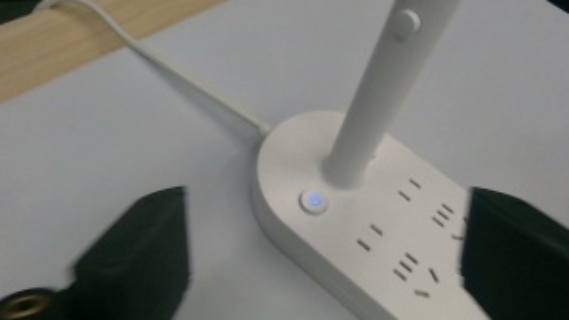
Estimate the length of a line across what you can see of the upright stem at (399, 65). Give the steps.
Actual span ≈ 2.0 cm
Endpoints: (374, 50), (416, 75)
Span in pixels = √((416 − 374)² + (75 − 50)²) = 49 px
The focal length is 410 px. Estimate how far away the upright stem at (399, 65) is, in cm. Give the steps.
Depth = focal length × actual span ÷ span in pixels = 410 × 2.0 ÷ 49 = 16.7 cm
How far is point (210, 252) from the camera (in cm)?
23.9
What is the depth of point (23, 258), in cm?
22.0
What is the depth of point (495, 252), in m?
0.087
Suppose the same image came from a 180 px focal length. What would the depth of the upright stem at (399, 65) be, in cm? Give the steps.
Depth = focal length × actual span ÷ span in pixels = 180 × 2.0 ÷ 49 = 7.3 cm
